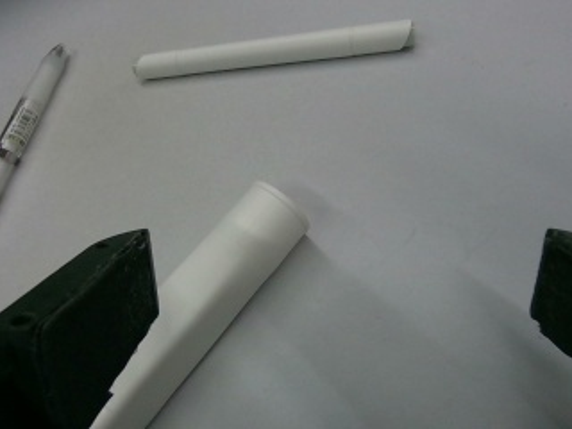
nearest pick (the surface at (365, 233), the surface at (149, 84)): the surface at (365, 233)
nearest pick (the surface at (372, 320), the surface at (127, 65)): the surface at (372, 320)
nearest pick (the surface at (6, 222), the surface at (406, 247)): the surface at (406, 247)
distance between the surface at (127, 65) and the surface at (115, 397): 19.0 cm
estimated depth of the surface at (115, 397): 10.7 cm
